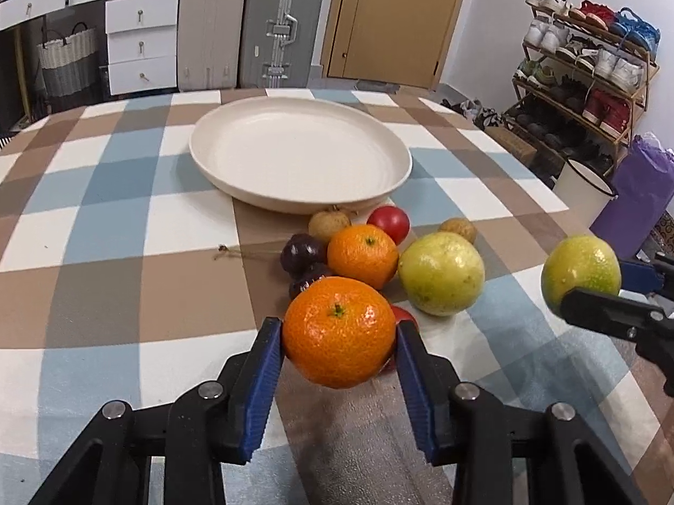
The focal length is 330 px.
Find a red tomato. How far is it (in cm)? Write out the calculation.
Location: (388, 218)
Edge pixels: (375, 209), (407, 233)
Size in the image = sqrt((407 - 375)^2 + (233 - 209)^2) = 40 px
True size: about 3.4 cm
Depth = focal length * true size / size in the image = 330 * 3.4 / 40 = 28.1 cm
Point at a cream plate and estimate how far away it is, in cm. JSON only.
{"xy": [283, 155], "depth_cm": 36.3}
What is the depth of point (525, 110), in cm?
179.4
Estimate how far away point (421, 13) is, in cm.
236.5
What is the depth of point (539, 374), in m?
0.214
